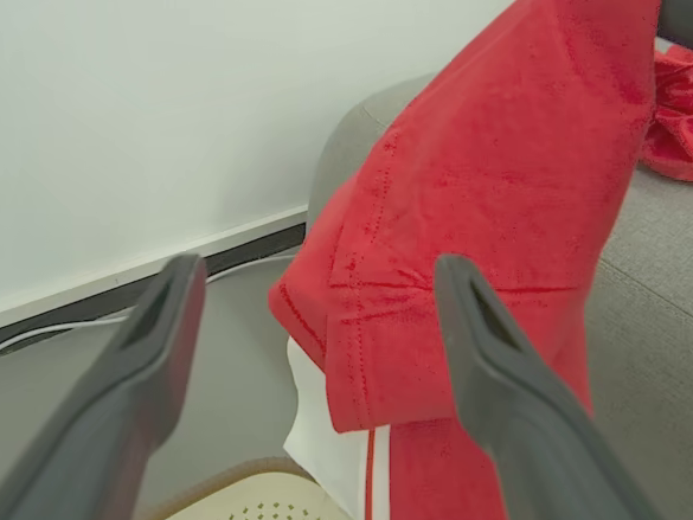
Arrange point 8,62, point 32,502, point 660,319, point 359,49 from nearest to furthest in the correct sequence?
point 32,502 < point 660,319 < point 8,62 < point 359,49

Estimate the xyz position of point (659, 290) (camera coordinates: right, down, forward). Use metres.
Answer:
(0.208, 0.021, 0.403)

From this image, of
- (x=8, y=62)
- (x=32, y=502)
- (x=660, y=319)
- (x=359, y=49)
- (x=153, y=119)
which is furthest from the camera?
(x=359, y=49)

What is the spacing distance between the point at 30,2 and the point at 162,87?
0.153 meters

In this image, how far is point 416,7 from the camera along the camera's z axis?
29.96 inches

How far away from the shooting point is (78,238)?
62.1 centimetres

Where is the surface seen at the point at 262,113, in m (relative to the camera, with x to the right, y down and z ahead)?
(-0.103, -0.179, 0.695)

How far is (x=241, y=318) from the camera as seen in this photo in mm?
730

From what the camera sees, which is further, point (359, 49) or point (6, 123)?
point (359, 49)

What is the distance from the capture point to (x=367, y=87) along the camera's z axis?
0.784 m

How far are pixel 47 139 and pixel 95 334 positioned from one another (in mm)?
243

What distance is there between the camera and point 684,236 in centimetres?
42.3

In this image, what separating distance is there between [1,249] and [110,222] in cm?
11.7

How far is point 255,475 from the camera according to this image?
0.428 meters

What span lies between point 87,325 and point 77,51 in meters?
0.322

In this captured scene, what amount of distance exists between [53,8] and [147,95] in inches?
4.97

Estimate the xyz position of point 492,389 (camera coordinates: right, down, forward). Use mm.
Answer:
(21, 19, 87)

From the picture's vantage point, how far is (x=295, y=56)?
2.226ft

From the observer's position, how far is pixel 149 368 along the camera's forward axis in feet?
0.281

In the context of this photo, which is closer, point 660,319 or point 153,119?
point 660,319

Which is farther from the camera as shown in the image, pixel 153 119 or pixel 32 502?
pixel 153 119

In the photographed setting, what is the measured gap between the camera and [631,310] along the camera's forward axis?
1.338 ft

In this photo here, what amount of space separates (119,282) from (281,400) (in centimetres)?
24.2
